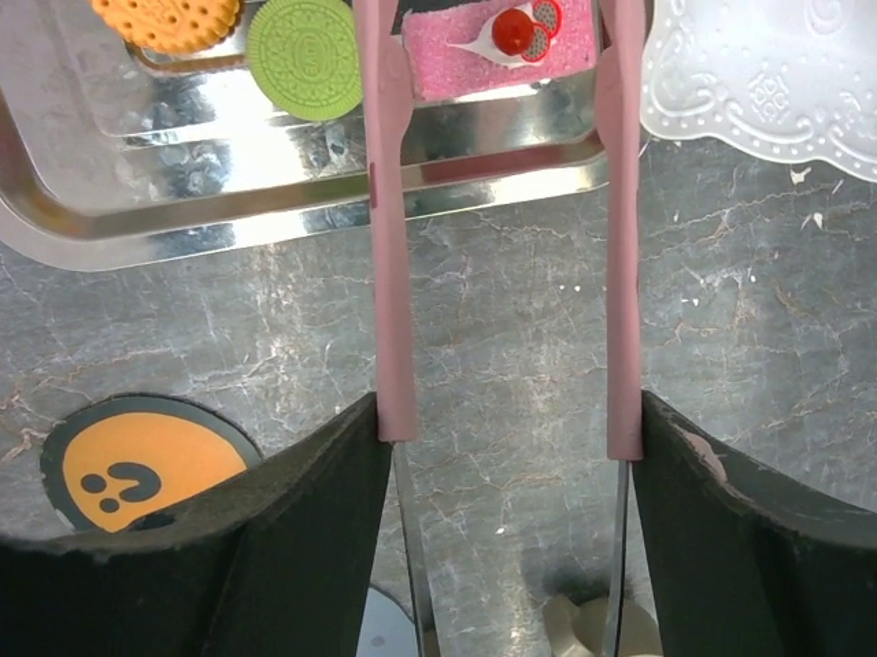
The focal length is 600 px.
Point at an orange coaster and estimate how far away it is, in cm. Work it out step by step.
Pixel: (166, 26)
Opposite edges: (113, 27), (232, 27)
Size in pixels = 232 - 113 = 119 px
True size ~ 3.8 cm
Depth = focal length * true size / size in pixels = 600 * 3.8 / 119 = 19.2 cm
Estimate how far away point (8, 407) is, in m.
0.238
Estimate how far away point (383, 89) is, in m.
0.130
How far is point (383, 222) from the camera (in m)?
0.128
